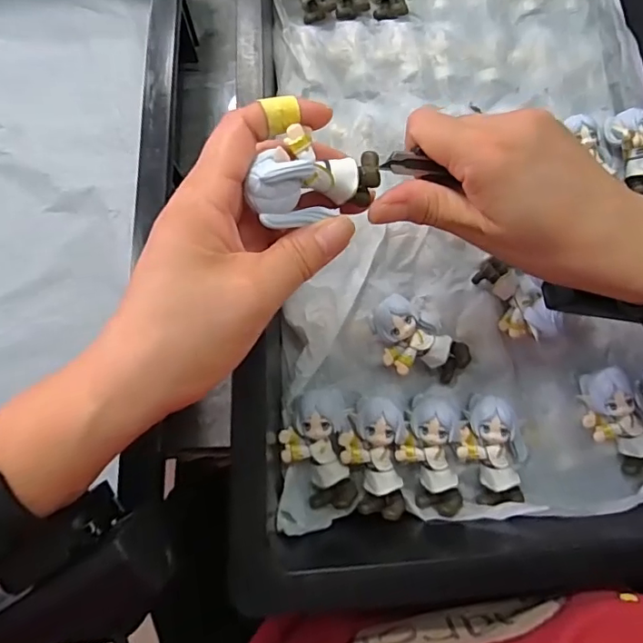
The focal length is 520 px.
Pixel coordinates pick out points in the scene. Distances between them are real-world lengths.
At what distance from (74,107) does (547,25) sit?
0.362 m

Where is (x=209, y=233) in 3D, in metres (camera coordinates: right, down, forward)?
(-0.040, -0.033, 0.189)

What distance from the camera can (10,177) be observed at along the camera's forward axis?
0.361 meters

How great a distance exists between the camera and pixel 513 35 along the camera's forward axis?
1.181 feet

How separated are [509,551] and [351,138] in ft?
0.866

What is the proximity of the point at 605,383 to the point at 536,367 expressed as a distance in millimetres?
41

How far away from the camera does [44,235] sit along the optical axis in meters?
0.359

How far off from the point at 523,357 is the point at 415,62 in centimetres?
22.4

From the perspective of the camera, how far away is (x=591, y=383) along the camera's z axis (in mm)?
322

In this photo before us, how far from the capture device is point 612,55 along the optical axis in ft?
1.167

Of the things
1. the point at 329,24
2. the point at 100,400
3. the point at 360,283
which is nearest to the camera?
the point at 100,400

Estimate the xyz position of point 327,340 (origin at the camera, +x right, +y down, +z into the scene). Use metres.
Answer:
(0.005, 0.007, 0.325)

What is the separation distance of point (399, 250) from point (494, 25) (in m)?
0.197

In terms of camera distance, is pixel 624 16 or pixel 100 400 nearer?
pixel 100 400

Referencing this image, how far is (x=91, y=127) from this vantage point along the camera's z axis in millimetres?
364

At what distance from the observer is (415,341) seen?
0.317m

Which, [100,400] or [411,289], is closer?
[100,400]

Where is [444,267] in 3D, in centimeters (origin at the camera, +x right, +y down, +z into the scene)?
(8.2, -3.8, 33.7)

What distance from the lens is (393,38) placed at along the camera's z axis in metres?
0.357

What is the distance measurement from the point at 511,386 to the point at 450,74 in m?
0.228

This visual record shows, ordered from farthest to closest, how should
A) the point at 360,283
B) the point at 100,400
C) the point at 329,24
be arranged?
the point at 329,24 → the point at 360,283 → the point at 100,400

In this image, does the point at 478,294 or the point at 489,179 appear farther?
the point at 478,294

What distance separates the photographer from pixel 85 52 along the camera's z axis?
0.365 m
